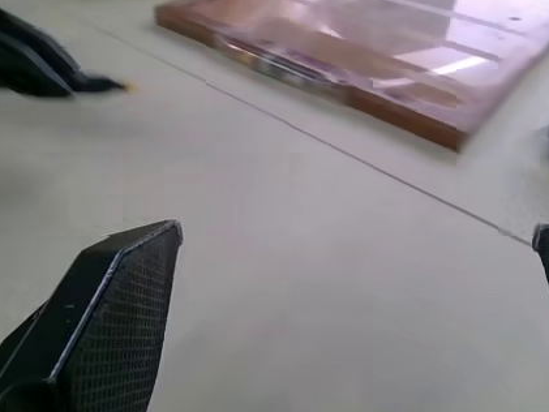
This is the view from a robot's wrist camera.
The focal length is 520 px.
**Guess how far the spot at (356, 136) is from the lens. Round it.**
It's roughly 34 centimeters from the lens.

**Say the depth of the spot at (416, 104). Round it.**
The spot at (416, 104) sits about 35 centimeters away.

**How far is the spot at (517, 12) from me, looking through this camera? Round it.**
Its depth is about 51 centimeters.

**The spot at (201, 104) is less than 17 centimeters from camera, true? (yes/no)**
No.

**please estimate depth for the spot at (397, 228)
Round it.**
About 27 centimeters.

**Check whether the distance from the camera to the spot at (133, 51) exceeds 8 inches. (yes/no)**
Yes.

